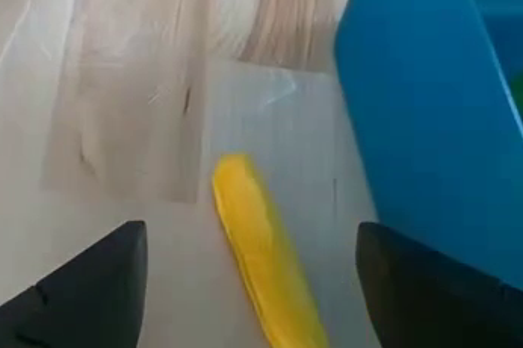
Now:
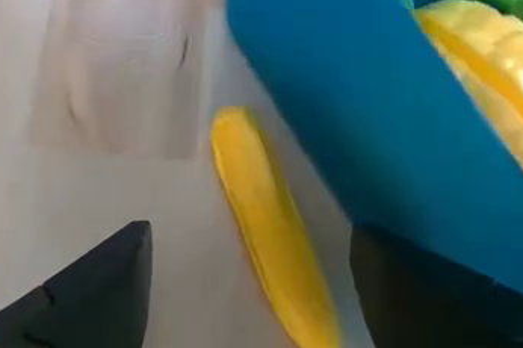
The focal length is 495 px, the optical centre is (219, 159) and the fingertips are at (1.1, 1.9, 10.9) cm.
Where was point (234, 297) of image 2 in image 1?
[232, 335]
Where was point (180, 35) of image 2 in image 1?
[183, 86]
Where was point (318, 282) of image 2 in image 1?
[313, 322]
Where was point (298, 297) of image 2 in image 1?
[294, 334]
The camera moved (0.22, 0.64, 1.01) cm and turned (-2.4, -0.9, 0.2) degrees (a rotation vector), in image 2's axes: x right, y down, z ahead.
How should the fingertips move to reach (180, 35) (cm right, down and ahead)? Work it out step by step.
Match in image 1: (183, 86)
Lens distortion: small
With the camera's turn undone = (183, 86) rotated by (2.4, 0.9, -0.2) degrees = (190, 65)
Shift in y = 65 - 35 = 30 px
Pixels from centre = 65 - 159 = -94 px
Depth = (focal length * move down - pixels from centre * move ahead) / shift = (495 * 0.64 - (-94) * 1.01) / 30 = (316.8 - (-94.94)) / 30 = 411.74 / 30 = 13.7 cm
Right of the camera = (x - centre x) * depth / focal length = (180 - 219) * 13.7 / 495 = -1.1 cm
Down from the camera = (y - centre y) * depth / focal length = (35 - 159) * 13.7 / 495 = -3.4 cm
Offset = (right, down, depth) - fingertips = (-1.1, -3.4, 13.7) - (1.1, 1.9, 10.9) = (-2.2, -5.3, 2.8) cm
Between the fingers? no
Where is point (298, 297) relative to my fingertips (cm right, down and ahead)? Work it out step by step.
Match in image 1: (294, 334)
Lens distortion: small
With the camera's turn undone = (294, 334) rotated by (2.4, 0.9, -0.2) degrees = (301, 311)
Shift in y = 311 - 297 = 14 px
Pixels from centre = 311 - 159 = 152 px
Depth = (focal length * move down - pixels from centre * move ahead) / shift = (495 * 0.64 - 152 * 1.01) / 14 = (316.8 - 153.52) / 14 = 163.28 / 14 = 11.7 cm
Right of the camera = (x - centre x) * depth / focal length = (298 - 219) * 11.7 / 495 = 1.9 cm
Down from the camera = (y - centre y) * depth / focal length = (297 - 159) * 11.7 / 495 = 3.3 cm
Offset = (right, down, depth) - fingertips = (1.9, 3.3, 11.7) - (1.1, 1.9, 10.9) = (0.8, 1.4, 0.8) cm
Between the fingers? maybe
